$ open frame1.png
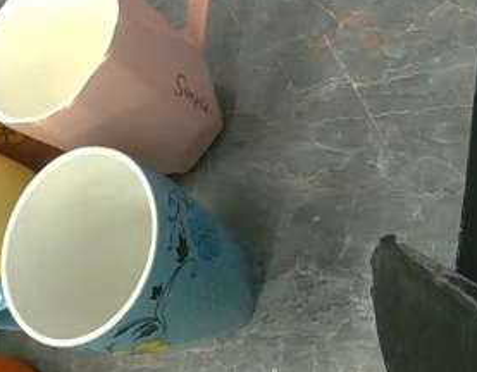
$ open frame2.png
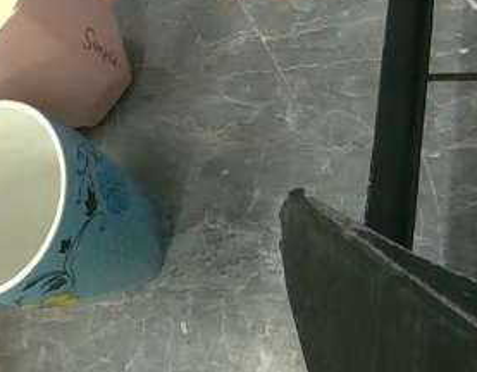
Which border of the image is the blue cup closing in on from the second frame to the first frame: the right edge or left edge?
right edge
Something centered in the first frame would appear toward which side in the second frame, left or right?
left
